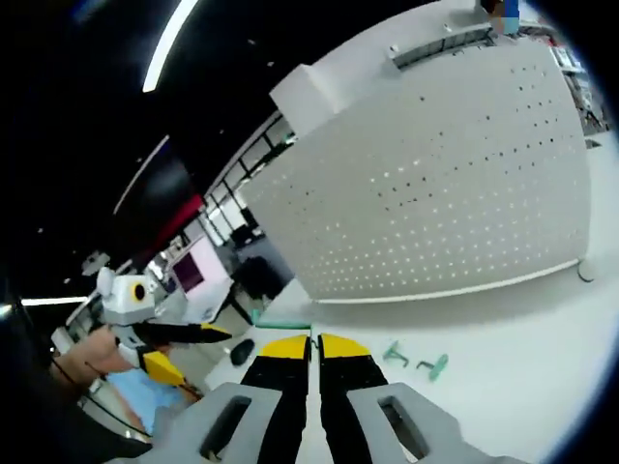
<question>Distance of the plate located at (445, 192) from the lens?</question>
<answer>24.6 centimetres</answer>
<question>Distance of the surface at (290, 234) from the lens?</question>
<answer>47.2 centimetres</answer>
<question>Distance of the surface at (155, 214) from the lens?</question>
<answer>65.7 centimetres</answer>
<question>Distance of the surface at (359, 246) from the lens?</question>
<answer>38.5 centimetres</answer>
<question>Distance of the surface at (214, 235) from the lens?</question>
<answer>569.4 centimetres</answer>
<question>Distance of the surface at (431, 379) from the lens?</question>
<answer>20.8 centimetres</answer>
